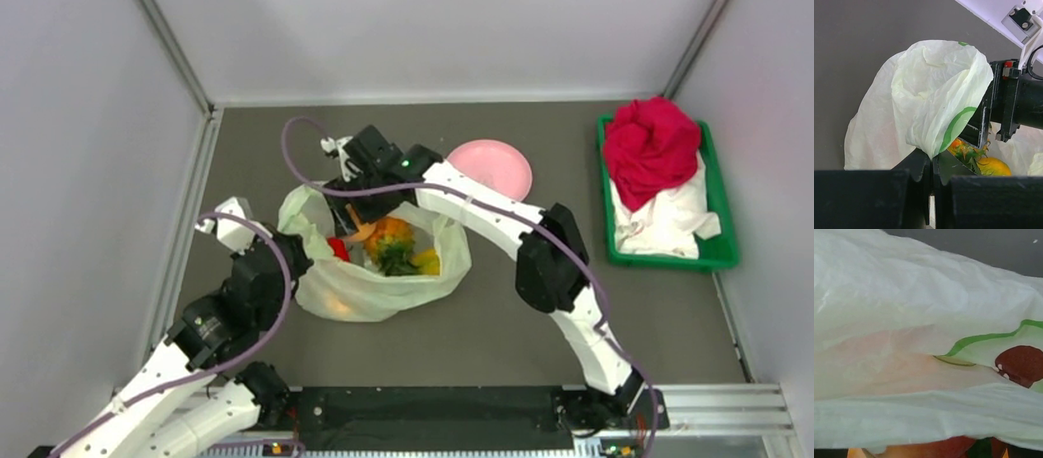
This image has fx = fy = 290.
From the viewpoint of this photo, pixel (1013, 264) is 22 cm away.
Judging by eye, pixel (987, 245) is 23 cm from the camera.
From where the picture was taken, pixel (1022, 455) is about 11 cm away.
In the real scene, pixel (1022, 455) and pixel (1033, 238) are separated by 17 cm, point to point.
From where the picture was taken, pixel (1031, 257) is about 22 cm away.
The depth of pixel (1033, 238) is 21 cm.
Between pixel (987, 245) and pixel (1031, 257), the distance is 3 cm.
